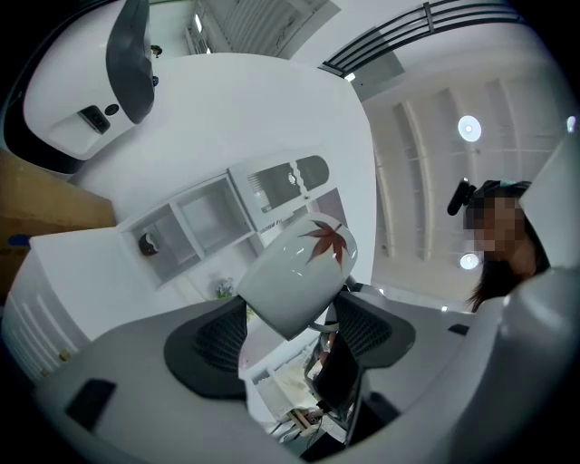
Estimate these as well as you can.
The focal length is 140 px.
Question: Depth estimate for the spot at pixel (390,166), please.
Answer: ~3758 millimeters

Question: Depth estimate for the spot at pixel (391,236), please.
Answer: ~4893 millimeters

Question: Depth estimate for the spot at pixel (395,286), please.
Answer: ~5259 millimeters

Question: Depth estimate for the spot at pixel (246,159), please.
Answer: ~823 millimeters

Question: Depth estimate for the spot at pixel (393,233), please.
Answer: ~4784 millimeters

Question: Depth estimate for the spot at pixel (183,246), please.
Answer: ~642 millimeters

